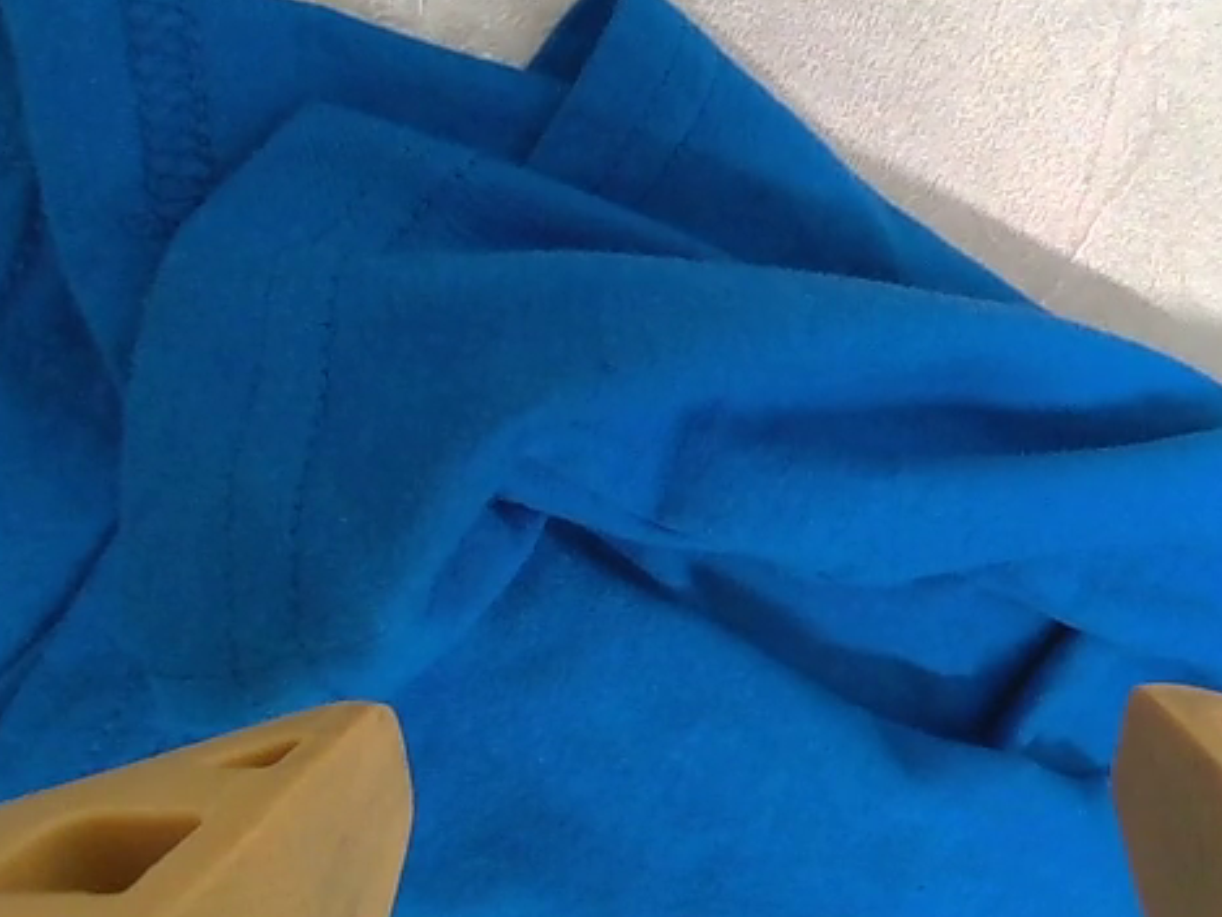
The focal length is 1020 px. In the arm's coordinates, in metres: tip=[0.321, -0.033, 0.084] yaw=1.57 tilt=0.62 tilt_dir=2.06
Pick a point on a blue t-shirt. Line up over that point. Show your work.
Blue t-shirt: at (530, 405)
Going straight down, the gripper lands at: (528, 547)
Offset right in the image ≈ -0.005 m
Offset up in the image ≈ 0.024 m
Image right, in the arm's axes = (cos(yaw), sin(yaw)) = (cos(1.57), sin(1.57)) = (0.001, 1.000)
Image up, in the arm's axes = (-sin(yaw), cos(yaw)) = (-1.000, 0.001)
Move = offset right × image right + offset up × image up = -0.005 × (0.001, 1.000) + 0.024 × (-1.000, 0.001) = (-0.024, -0.005) m
New position = tip + move = (0.321, -0.033) + (-0.024, -0.005) = (0.297, -0.038) m
Distance to move = √((-0.024)² + (-0.005)²) = 0.025 m
Lined up to begin with (within 0.02 m)? 0.025 ≥ 0.02, so no
